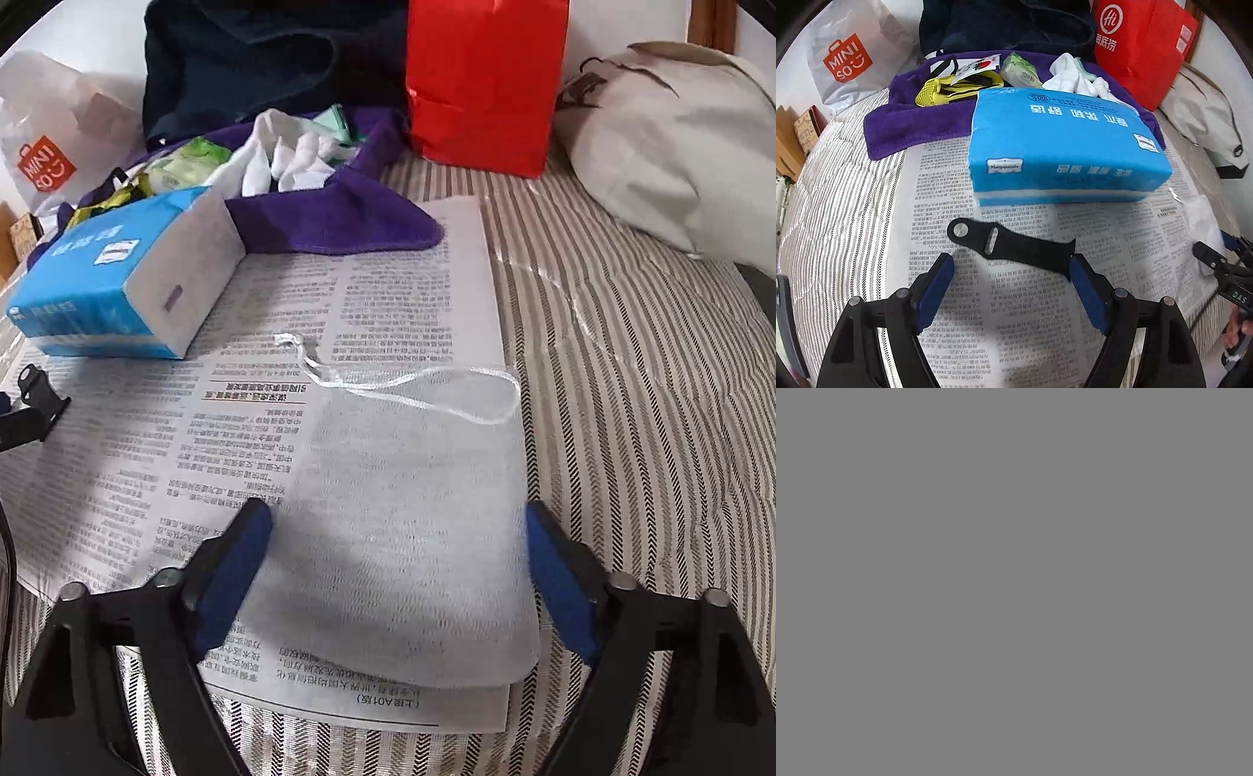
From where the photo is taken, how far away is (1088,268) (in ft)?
0.296

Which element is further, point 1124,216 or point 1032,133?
point 1124,216

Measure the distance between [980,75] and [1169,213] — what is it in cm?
27.9

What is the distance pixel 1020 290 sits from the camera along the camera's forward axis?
0.112 m

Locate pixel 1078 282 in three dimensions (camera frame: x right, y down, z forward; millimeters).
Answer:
(38, 43, 94)

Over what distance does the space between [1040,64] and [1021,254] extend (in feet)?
1.076

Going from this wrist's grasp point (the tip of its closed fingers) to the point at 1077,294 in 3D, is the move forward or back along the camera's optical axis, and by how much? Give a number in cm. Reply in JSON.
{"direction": "back", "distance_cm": 2.0}

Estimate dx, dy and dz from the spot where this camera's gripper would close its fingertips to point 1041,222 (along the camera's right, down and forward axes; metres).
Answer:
(0.023, -0.023, 0.006)

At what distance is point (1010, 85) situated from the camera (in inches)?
7.69

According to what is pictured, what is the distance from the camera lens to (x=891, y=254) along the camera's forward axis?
0.385 feet

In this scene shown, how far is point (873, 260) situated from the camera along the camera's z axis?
113 millimetres

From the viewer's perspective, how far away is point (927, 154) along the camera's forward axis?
165mm

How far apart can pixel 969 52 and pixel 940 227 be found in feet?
1.010

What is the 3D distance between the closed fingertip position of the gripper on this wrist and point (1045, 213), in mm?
41

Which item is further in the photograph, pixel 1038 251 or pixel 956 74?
pixel 956 74

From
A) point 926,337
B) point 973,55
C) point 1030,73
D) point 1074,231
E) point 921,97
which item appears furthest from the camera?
point 973,55

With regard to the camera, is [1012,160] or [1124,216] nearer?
[1012,160]

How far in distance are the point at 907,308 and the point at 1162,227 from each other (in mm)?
215

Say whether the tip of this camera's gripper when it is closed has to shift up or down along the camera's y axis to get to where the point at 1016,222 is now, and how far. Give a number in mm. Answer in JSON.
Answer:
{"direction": "up", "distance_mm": 24}

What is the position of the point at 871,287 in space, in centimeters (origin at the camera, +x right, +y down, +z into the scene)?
(-11.0, 6.3, 10.2)

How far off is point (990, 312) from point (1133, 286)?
11.2cm

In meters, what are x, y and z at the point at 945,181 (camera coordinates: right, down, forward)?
(-0.058, -0.023, 0.151)

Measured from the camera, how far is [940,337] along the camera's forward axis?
9.1 cm

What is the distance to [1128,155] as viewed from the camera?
10.0 cm

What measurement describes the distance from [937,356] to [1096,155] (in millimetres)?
163

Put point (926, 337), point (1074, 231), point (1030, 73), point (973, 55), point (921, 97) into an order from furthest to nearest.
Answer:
point (973, 55) → point (1030, 73) → point (921, 97) → point (1074, 231) → point (926, 337)

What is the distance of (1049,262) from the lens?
0.122m
